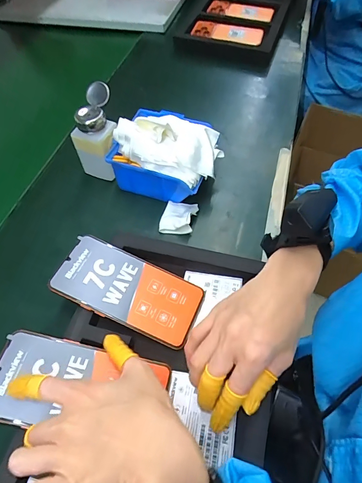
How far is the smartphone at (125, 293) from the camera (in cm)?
36.4
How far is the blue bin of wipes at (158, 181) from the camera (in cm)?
47.3
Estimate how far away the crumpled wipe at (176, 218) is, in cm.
45.7
